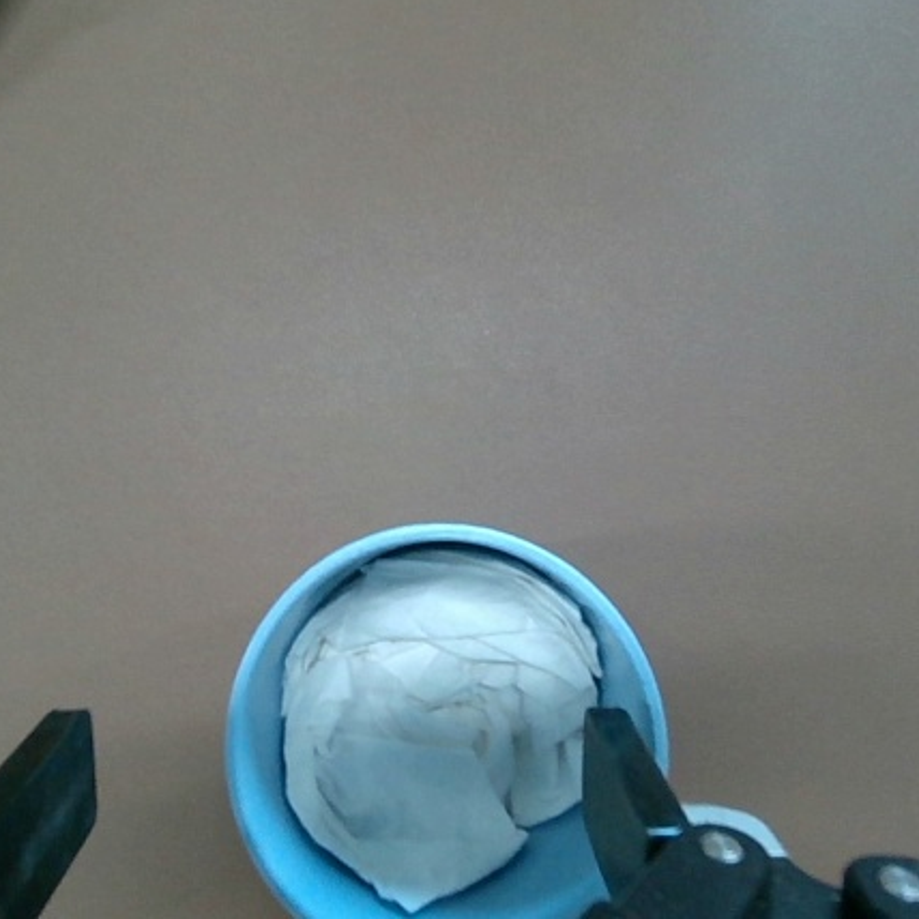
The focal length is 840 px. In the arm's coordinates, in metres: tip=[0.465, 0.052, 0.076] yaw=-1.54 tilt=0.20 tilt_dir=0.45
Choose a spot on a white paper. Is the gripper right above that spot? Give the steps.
White paper: at (441, 683)
Going straight down, the gripper lands at: (341, 726)
Offset right in the picture ≈ 0.020 m
Offset up in the picture ≈ 0.007 m
Picture right, in the arm's axes = (cos(yaw), sin(yaw)) = (cos(-1.54), sin(-1.54)) = (0.031, -1.000)
Picture up, in the arm's axes = (-sin(yaw), cos(yaw)) = (1.000, 0.031)
Move = offset right * picture right + offset up * picture up = 0.020 * (0.031, -1.000) + 0.007 * (1.000, 0.031) = (0.008, -0.020) m
Target = tip + move = (0.465, 0.052) + (0.008, -0.020) = (0.473, 0.032) m
Distance to move = sqrt(0.008^2 + (-0.020)^2) = 0.022 m
Lined up (within 0.02 m)? 0.022 >= 0.02, so no
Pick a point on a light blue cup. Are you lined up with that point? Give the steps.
Light blue cup: at (550, 881)
Going straight down, the gripper lands at: (341, 726)
Offset right in the picture ≈ 0.040 m
Offset up in the picture ≈ -0.030 m
Picture right, in the arm's axes = (cos(yaw), sin(yaw)) = (cos(-1.54), sin(-1.54)) = (0.031, -1.000)
Picture up, in the arm's axes = (-sin(yaw), cos(yaw)) = (1.000, 0.031)
Move = offset right * picture right + offset up * picture up = 0.040 * (0.031, -1.000) + (-0.030) * (1.000, 0.031) = (-0.029, -0.041) m
Target = tip + move = (0.465, 0.052) + (-0.029, -0.041) = (0.436, 0.011) m
Distance to move = sqrt((-0.029)^2 + (-0.041)^2) = 0.050 m
Lined up (within 0.02 m)? 0.050 >= 0.02, so no
